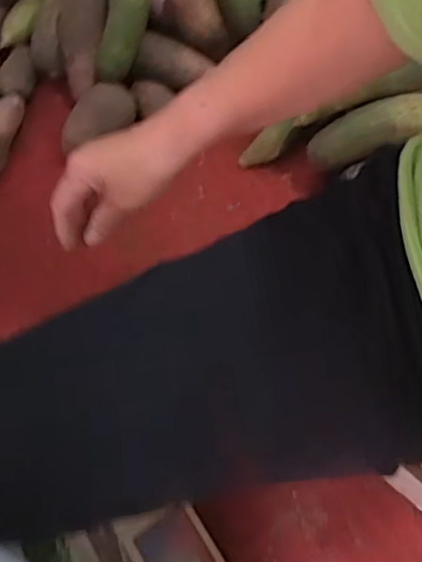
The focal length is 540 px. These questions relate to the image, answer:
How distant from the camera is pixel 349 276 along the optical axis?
0.378 m

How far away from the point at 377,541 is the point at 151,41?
68.6 centimetres

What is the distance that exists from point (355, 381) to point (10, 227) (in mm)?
529

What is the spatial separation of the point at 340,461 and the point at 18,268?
507 mm

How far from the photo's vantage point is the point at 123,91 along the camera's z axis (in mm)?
739

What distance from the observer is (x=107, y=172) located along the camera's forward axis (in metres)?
0.386

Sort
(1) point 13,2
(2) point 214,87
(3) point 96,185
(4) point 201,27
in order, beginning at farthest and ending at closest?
1. (1) point 13,2
2. (4) point 201,27
3. (3) point 96,185
4. (2) point 214,87

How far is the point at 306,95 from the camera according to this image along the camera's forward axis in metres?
0.362

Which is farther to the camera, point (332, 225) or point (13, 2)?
point (13, 2)

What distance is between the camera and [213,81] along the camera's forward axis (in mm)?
358

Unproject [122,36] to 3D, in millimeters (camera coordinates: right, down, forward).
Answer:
(-119, -329, 697)

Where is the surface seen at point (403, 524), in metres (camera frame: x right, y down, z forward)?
(0.203, 0.256, 0.606)

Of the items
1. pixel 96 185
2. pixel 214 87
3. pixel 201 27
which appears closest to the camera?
pixel 214 87

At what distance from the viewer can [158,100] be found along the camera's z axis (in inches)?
30.47

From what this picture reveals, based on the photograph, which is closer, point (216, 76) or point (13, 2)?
point (216, 76)

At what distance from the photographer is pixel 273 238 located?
37.4cm

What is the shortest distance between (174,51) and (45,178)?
259 millimetres

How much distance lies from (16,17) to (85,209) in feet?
1.779

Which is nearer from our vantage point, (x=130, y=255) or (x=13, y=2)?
(x=130, y=255)

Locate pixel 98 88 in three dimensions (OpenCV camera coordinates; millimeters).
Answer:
(-157, -272, 733)

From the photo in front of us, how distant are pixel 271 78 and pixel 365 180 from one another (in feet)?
0.325

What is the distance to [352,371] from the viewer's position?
0.377 meters

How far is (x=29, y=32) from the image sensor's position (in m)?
0.797
